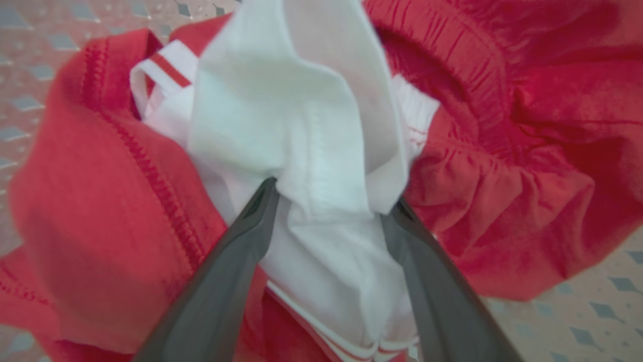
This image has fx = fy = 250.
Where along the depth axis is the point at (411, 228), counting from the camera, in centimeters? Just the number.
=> 7.6
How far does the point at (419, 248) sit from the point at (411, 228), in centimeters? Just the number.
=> 0.7
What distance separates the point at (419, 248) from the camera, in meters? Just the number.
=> 0.071
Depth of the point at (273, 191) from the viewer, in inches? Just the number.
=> 3.5
